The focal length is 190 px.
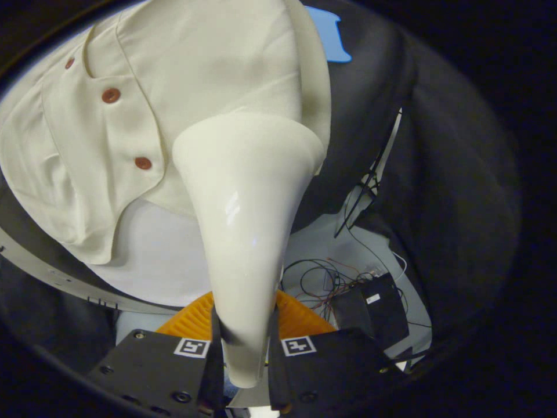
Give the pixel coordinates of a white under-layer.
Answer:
(157, 255)

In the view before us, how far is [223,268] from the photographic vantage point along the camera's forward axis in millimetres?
92

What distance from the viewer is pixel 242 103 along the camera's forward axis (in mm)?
119

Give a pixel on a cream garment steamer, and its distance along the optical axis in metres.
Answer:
(244, 209), 0.092 metres

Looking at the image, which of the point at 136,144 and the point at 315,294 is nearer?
the point at 136,144

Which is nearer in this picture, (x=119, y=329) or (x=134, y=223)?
(x=134, y=223)

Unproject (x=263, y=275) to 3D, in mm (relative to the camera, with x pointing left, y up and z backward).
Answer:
(7, -39, -93)

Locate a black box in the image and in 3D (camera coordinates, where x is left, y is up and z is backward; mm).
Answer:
(378, 307), at (-383, -398, -532)

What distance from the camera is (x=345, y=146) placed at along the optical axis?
0.654 metres

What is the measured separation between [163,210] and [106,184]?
0.233 feet

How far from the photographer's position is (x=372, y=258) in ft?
3.566

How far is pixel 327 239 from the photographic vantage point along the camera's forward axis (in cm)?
118.0

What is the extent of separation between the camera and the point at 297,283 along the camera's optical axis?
0.997 metres

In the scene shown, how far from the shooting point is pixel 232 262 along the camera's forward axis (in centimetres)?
9.0

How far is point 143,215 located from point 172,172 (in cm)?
6.5

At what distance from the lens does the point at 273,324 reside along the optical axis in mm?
86

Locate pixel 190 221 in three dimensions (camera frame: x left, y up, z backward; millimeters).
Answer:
(90, -14, -180)

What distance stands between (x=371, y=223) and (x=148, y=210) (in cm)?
123.7

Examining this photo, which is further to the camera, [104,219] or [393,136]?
[393,136]

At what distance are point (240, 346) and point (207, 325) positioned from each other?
30mm

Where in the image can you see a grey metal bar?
[47,270]

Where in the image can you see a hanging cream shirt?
[198, 75]
